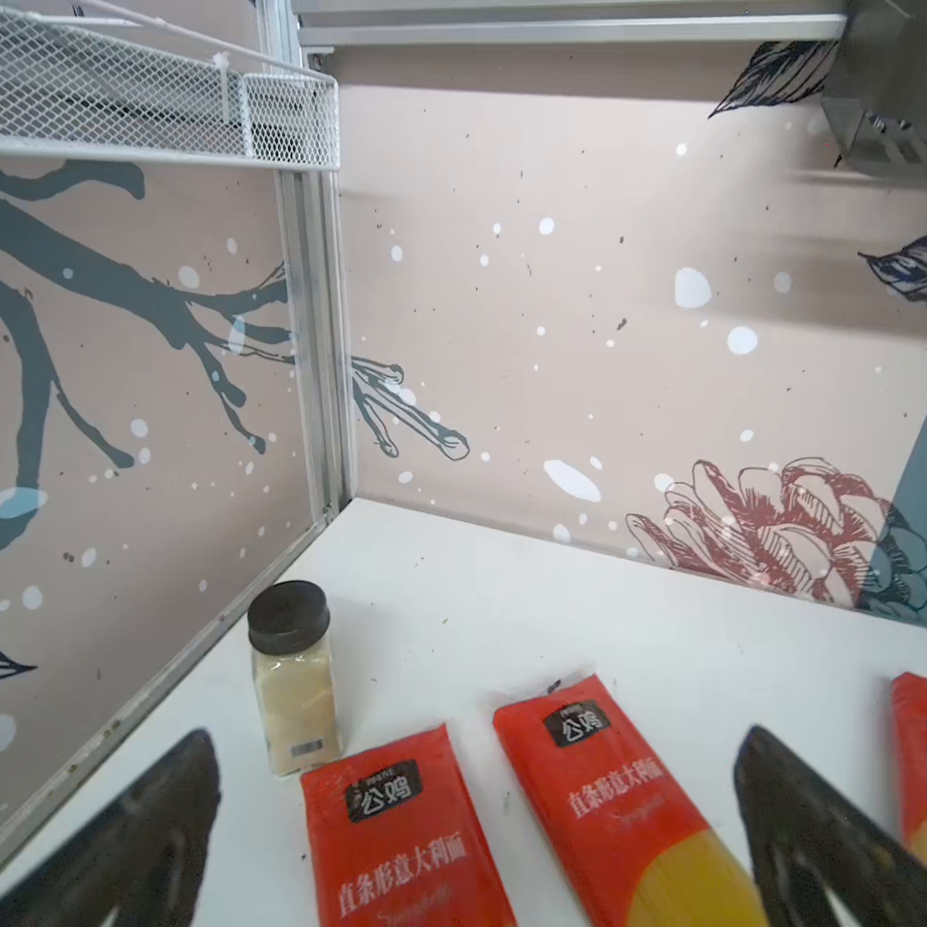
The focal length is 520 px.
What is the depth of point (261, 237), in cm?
46.4
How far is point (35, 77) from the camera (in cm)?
23.7
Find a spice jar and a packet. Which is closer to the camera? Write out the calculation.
Spice jar: pixel (287, 609), depth ~ 28.7 cm
Packet: pixel (401, 857), depth ~ 25.6 cm
Depths: 25.6 < 28.7
Closer to the camera: packet
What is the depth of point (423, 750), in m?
0.305
